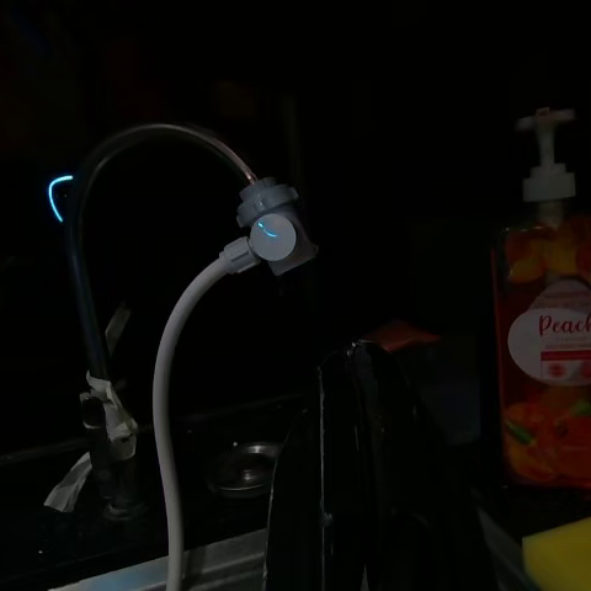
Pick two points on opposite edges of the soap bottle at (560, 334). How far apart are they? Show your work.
Actual size ≈ 27.1 cm
Endpoints: (554, 111), (565, 486)
Size in pixels = √((565 − 554)² + (486 − 111)²) = 375 px
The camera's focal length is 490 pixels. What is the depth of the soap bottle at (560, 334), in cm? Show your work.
Depth = focal length × actual size ÷ size in pixels = 490 × 27.1 ÷ 375 = 35.4 cm
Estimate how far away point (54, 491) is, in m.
0.346
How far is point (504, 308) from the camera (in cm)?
35.7
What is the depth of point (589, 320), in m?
0.336
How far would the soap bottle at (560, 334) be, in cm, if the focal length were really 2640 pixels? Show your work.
Depth = focal length × actual size ÷ size in pixels = 2640 × 27.1 ÷ 375 = 190.8 cm
